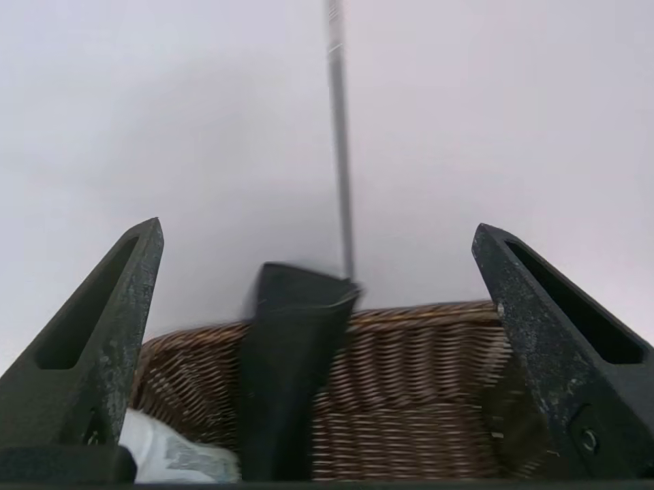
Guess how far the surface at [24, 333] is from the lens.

32.2 cm

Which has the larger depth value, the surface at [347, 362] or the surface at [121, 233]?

The surface at [347, 362]

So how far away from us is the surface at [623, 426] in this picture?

7.4 cm

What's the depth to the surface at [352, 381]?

35.1 cm

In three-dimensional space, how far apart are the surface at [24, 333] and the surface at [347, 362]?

25.4 cm

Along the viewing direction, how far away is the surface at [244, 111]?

21.5 cm

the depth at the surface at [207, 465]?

27.4 cm

